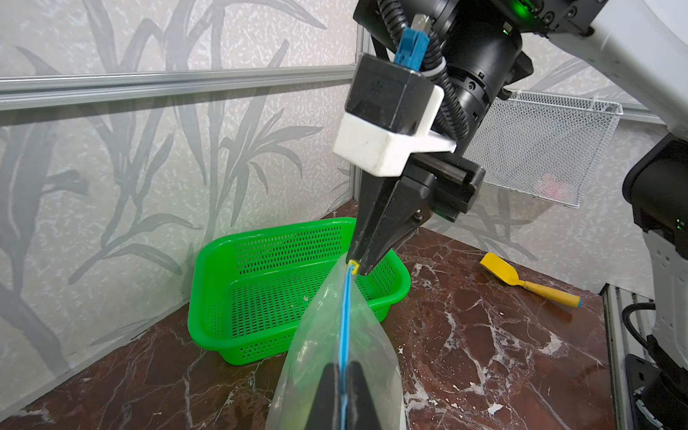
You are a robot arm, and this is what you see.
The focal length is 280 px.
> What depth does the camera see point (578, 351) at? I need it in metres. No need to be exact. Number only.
0.52
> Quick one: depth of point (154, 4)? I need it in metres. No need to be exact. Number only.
0.43
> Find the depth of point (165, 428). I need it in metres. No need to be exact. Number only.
0.39
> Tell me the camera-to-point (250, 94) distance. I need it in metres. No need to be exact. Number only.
0.60
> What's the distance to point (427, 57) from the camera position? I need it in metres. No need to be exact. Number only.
0.14
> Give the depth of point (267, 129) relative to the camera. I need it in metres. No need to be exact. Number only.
0.66
